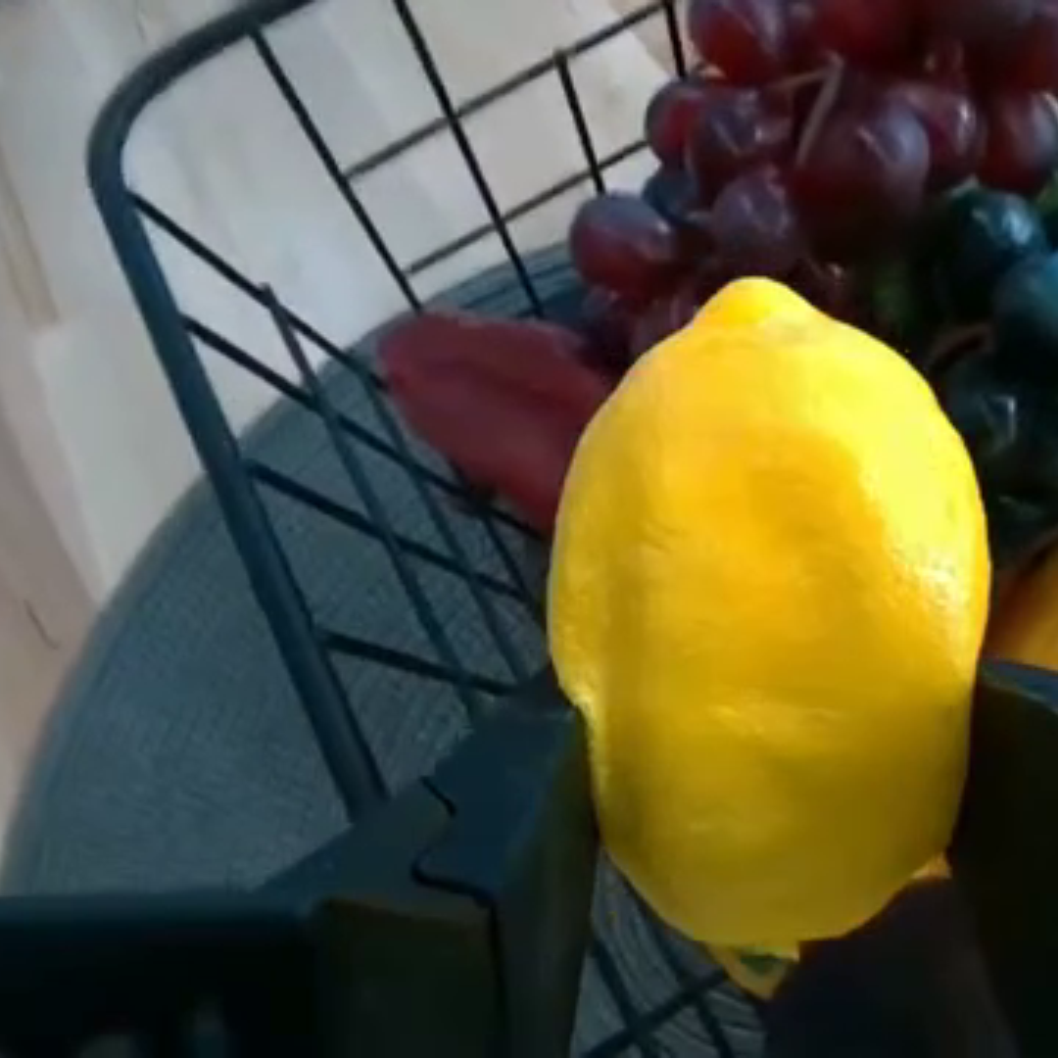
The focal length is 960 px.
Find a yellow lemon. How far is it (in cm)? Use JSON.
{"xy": [768, 577], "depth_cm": 8.8}
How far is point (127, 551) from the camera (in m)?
0.271
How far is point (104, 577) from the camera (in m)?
0.268
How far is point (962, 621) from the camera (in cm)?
8.8
